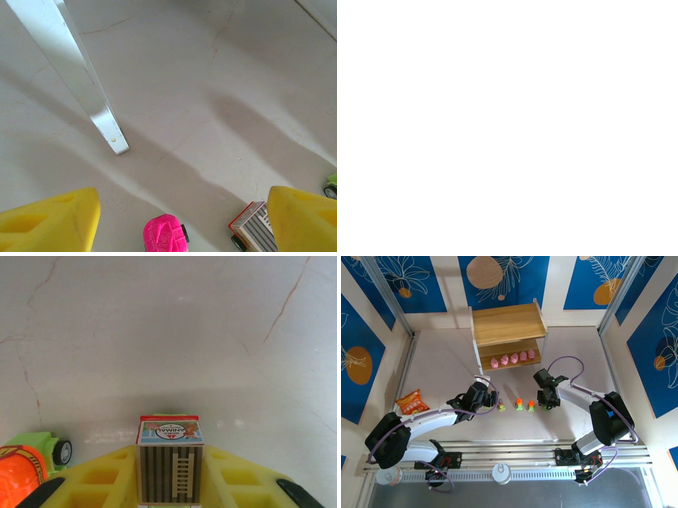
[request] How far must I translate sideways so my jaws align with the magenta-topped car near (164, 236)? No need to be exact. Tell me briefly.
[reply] Best guess: 0.01 meters to the left.
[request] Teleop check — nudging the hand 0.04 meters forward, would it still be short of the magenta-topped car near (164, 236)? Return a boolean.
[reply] False
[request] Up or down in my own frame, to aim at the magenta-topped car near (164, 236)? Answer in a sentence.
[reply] That's a move down.
